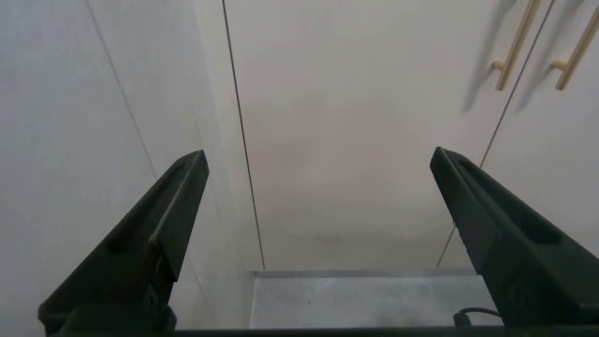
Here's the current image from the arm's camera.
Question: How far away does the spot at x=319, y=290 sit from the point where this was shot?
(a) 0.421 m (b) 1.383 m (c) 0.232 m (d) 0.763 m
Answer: (d) 0.763 m

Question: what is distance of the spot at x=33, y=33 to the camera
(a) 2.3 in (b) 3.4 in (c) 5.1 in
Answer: (c) 5.1 in

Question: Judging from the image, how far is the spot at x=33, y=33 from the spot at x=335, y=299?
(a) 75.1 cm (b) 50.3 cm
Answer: (a) 75.1 cm

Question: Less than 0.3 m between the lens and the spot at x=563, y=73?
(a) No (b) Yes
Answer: (a) No

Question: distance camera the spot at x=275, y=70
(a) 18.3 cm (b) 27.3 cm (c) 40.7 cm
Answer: (c) 40.7 cm

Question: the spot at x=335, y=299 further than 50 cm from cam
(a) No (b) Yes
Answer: (b) Yes

